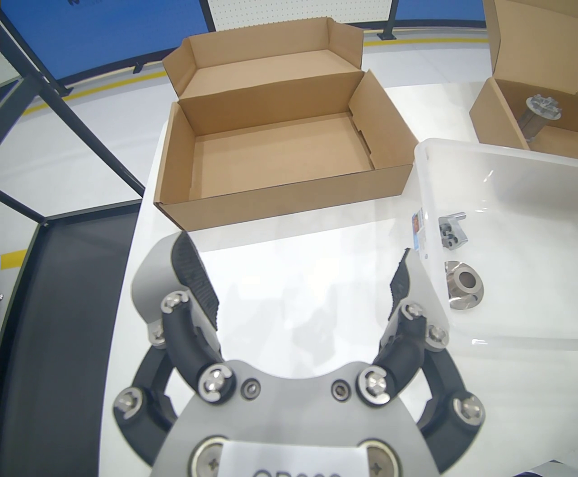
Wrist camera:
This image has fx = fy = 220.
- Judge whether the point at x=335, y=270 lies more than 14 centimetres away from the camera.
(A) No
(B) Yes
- B
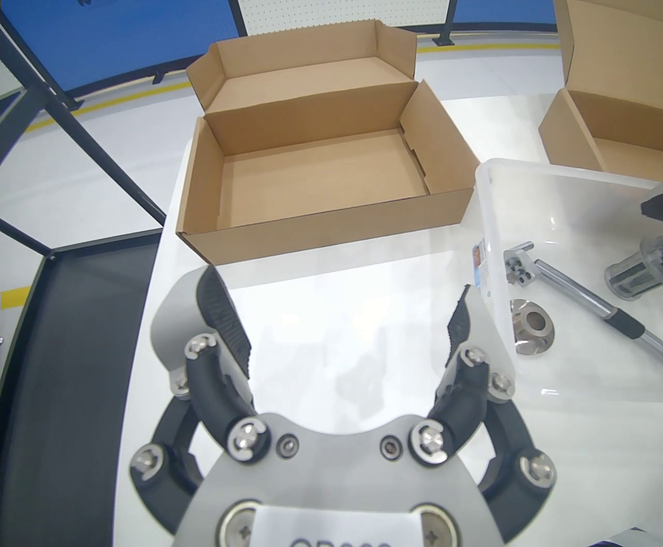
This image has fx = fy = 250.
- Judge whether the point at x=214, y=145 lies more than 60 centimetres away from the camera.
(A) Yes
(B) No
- B
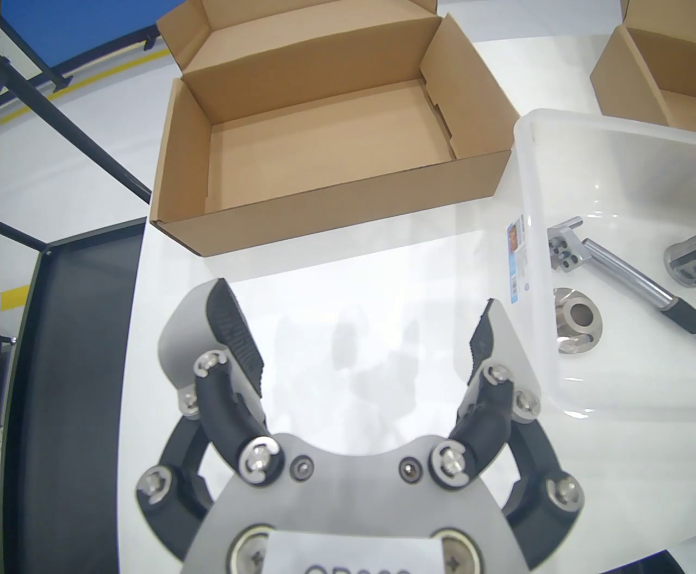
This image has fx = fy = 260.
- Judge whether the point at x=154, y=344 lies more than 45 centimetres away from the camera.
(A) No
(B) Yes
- A
